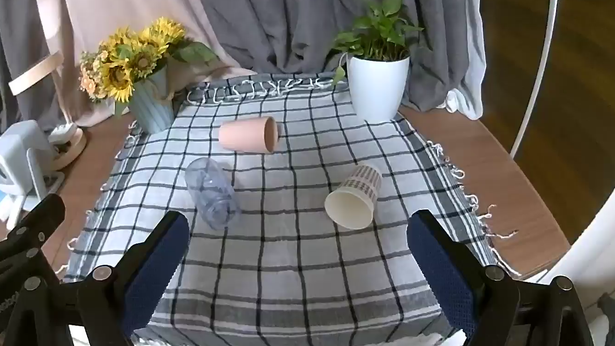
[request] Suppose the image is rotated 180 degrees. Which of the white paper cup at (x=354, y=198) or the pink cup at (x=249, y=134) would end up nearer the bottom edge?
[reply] The pink cup.
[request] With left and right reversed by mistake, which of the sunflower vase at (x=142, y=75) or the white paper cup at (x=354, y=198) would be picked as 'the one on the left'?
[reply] The white paper cup.
